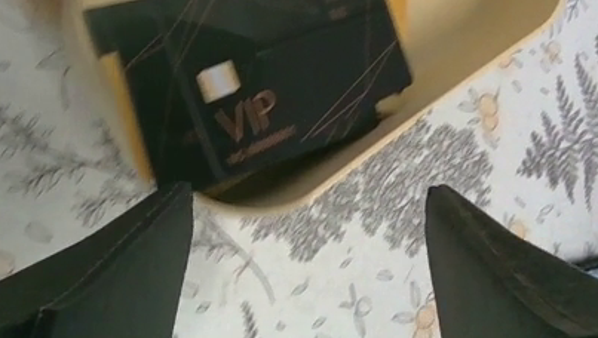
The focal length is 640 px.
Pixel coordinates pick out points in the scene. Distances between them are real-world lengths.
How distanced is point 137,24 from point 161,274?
73 millimetres

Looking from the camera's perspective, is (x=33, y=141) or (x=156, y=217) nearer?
(x=156, y=217)

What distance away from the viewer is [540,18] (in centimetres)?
23.9

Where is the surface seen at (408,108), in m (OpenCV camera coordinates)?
(0.038, -0.021, 0.219)

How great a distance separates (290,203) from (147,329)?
78 mm

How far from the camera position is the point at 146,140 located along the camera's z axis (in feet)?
0.55

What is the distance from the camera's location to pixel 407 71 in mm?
222

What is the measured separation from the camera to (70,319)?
81mm

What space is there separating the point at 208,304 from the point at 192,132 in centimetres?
7.6

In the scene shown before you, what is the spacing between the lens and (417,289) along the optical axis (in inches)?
10.45

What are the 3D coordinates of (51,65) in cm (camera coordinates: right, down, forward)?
(-7.7, -3.2, 19.9)

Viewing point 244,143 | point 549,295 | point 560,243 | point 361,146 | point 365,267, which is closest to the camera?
point 549,295

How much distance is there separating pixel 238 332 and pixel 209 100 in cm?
9.3

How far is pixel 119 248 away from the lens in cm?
10.5

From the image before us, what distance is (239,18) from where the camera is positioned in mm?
185

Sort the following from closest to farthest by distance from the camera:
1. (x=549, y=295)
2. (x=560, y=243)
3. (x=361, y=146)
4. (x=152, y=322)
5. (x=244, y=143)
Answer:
1. (x=549, y=295)
2. (x=152, y=322)
3. (x=244, y=143)
4. (x=361, y=146)
5. (x=560, y=243)

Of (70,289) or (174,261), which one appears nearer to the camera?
(70,289)

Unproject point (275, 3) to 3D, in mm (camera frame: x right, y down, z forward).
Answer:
(-7, -51, 193)

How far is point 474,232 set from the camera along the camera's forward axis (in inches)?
4.41

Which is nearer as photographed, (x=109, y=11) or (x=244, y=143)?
(x=109, y=11)

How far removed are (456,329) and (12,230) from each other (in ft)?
0.45

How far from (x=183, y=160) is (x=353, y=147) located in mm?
61

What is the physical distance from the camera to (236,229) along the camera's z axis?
22.9 centimetres
